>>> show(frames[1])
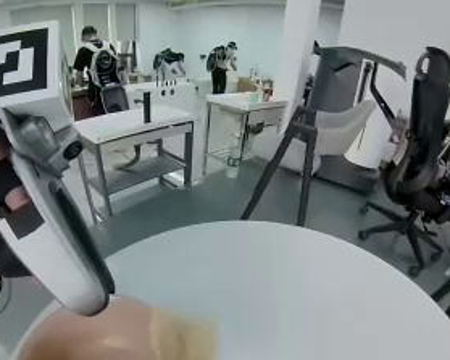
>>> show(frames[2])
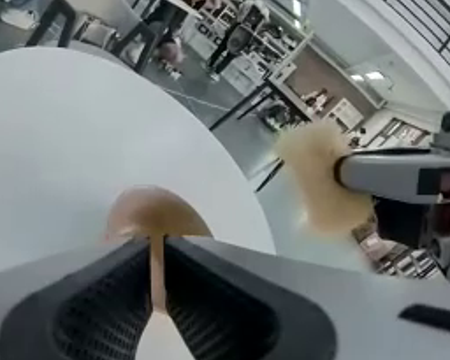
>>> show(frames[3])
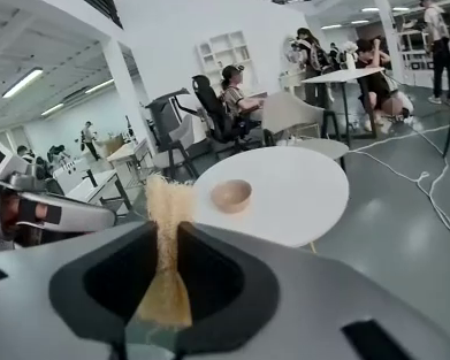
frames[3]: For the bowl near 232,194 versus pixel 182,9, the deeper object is pixel 182,9.
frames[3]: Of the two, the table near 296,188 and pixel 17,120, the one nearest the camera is the table near 296,188.
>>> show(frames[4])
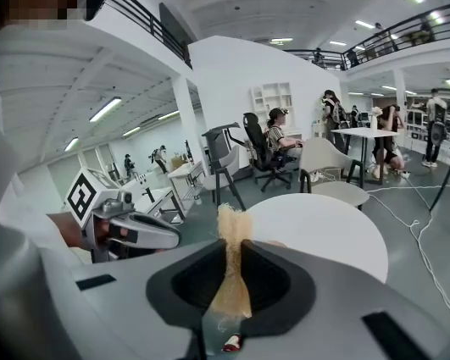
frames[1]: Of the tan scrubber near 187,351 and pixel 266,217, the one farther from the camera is pixel 266,217.
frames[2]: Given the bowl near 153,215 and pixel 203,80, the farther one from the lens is pixel 203,80.
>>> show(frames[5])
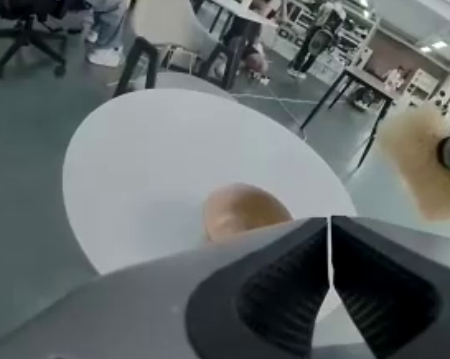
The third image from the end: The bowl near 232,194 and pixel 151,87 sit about 11.1 feet from each other.
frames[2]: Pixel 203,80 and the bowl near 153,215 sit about 11.5 feet from each other.
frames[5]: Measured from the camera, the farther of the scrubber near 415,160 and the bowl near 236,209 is the bowl.
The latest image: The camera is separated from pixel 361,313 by 0.3 feet.
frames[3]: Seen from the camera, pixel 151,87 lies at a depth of 9.7 feet.
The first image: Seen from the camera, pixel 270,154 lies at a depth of 4.0 feet.
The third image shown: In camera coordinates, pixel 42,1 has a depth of 1.4 feet.
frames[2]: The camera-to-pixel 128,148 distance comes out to 1.1 feet.
